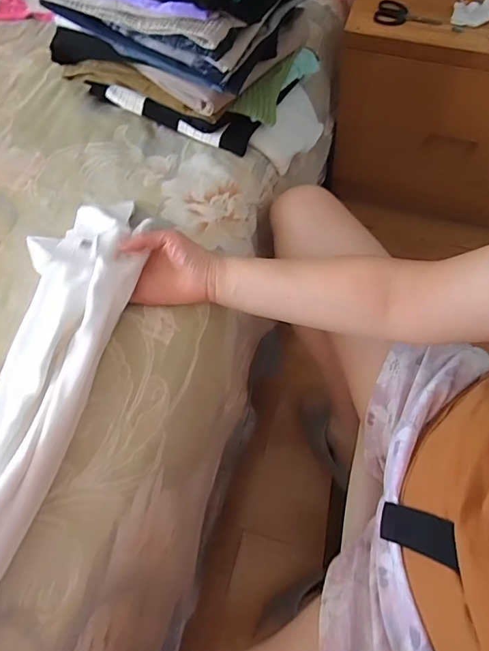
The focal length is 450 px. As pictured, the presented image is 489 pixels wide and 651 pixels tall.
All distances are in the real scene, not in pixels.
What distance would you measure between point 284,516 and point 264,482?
70 millimetres

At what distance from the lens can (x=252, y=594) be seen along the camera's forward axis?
867 mm

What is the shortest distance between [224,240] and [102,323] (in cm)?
19.0

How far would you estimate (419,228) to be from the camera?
3.521ft

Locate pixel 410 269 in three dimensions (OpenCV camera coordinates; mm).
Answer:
(156, -54, 407)

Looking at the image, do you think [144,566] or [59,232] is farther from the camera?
[59,232]

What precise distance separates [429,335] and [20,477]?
39.1cm

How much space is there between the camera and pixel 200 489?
0.634 m

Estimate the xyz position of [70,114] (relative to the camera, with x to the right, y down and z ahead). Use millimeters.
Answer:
(-272, -336, 700)

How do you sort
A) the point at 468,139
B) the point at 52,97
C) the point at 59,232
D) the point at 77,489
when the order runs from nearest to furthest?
the point at 77,489 < the point at 59,232 < the point at 52,97 < the point at 468,139

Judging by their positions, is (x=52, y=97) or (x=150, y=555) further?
(x=52, y=97)

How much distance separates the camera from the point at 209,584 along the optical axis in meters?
0.848

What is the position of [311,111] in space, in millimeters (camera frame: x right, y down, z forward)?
(115, -372, 728)

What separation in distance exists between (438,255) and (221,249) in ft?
2.397

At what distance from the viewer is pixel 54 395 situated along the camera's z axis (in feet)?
1.577

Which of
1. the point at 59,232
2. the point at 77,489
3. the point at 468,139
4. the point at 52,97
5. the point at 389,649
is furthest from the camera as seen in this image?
the point at 468,139

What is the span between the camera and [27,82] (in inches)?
28.83

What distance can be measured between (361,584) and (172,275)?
39.1cm

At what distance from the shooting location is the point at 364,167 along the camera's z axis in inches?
37.67

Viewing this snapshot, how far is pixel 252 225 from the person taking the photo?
63.6 centimetres

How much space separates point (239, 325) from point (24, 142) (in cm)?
42.2

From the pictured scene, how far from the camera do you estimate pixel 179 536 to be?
0.606 meters

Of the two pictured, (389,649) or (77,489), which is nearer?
(389,649)
